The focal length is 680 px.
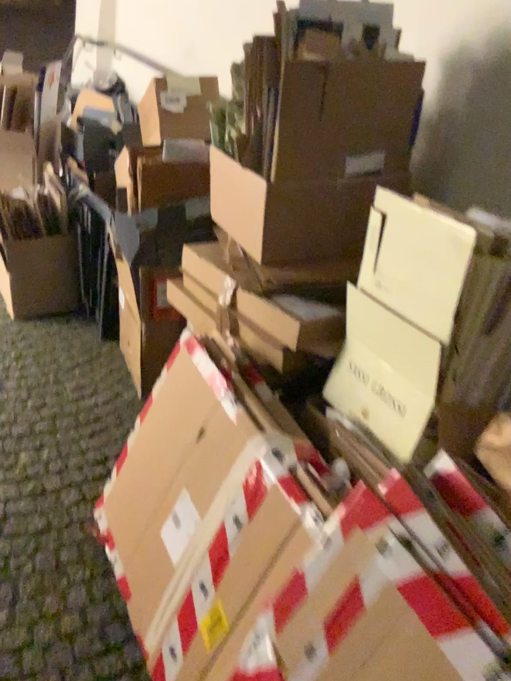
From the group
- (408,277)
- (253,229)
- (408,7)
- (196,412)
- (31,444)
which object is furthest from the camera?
(31,444)

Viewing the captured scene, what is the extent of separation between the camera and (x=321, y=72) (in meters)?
1.43

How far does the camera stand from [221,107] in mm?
1850

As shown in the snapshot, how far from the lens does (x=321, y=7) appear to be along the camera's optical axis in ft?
5.07

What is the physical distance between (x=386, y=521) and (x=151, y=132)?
2.28 m

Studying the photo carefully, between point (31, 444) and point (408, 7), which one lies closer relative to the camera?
point (408, 7)

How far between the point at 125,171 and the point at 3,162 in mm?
734

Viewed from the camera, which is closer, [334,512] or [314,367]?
[334,512]

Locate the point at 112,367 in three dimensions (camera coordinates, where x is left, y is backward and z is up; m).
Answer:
(0.56, -2.63, -0.11)

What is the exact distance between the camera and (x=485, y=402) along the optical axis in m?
1.31

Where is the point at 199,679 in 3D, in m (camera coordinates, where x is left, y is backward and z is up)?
(0.10, -1.25, -0.63)

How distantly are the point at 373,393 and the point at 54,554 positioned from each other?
0.95 m

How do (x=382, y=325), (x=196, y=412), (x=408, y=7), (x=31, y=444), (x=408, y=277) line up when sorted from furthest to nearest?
(x=31, y=444) → (x=408, y=7) → (x=196, y=412) → (x=382, y=325) → (x=408, y=277)

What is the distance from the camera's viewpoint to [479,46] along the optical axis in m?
1.59

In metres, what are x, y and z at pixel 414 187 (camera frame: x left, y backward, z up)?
(-0.42, -1.80, 0.41)

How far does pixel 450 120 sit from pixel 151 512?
1210mm

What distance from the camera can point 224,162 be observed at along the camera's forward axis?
1800mm

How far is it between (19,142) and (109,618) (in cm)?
231

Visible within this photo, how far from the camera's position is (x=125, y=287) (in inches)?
95.7

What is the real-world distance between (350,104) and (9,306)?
6.22 feet

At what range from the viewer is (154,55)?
384 centimetres

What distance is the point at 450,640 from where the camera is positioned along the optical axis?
0.67 metres

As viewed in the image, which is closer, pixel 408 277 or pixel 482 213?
pixel 408 277
